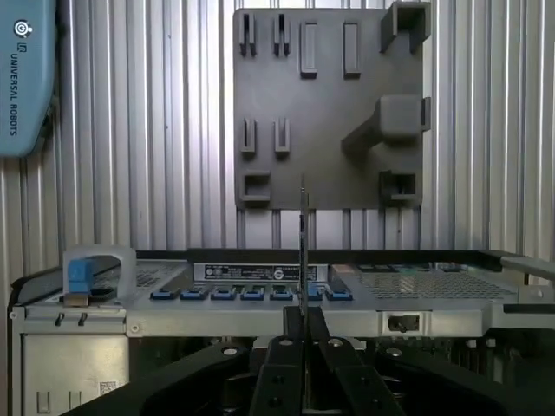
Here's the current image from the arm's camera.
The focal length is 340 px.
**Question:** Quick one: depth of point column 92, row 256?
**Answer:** 237 mm

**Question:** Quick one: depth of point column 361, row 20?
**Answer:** 367 mm

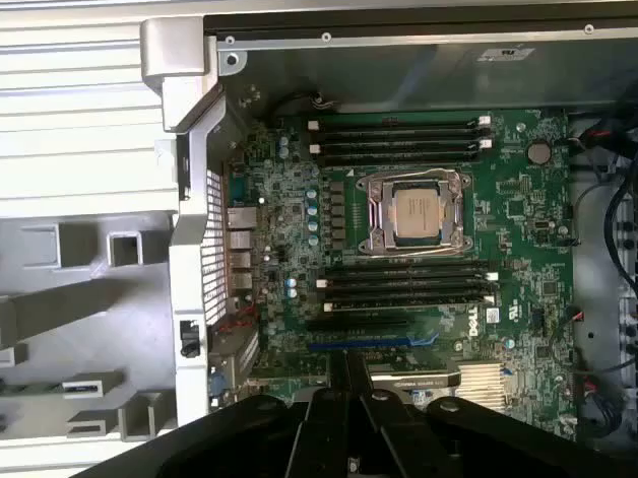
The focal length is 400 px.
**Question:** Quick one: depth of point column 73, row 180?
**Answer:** 378 mm

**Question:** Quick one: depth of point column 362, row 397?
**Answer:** 109 mm

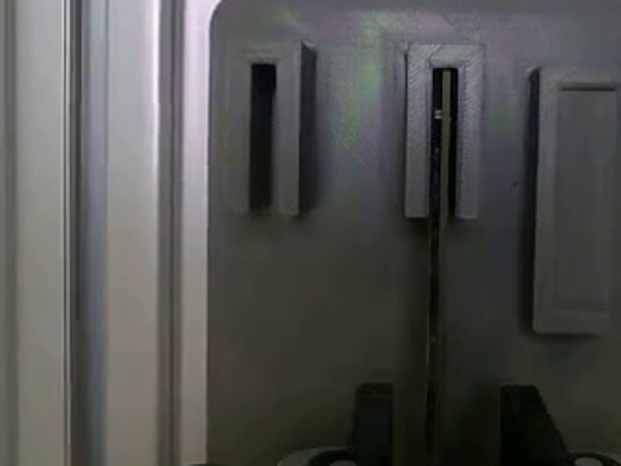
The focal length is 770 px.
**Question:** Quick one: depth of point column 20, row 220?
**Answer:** 191 mm

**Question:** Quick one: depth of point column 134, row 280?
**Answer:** 189 mm

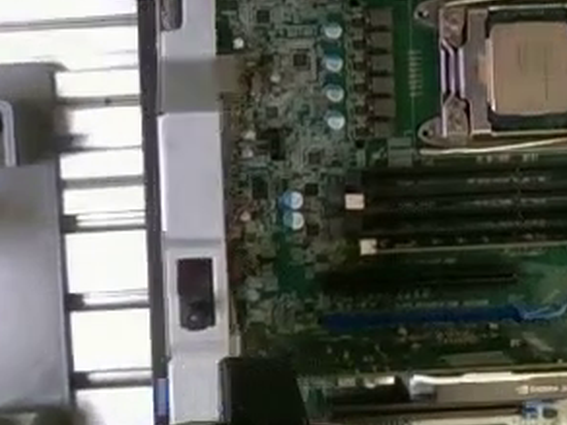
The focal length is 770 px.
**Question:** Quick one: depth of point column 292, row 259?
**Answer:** 366 mm

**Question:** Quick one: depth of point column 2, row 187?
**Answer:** 360 mm

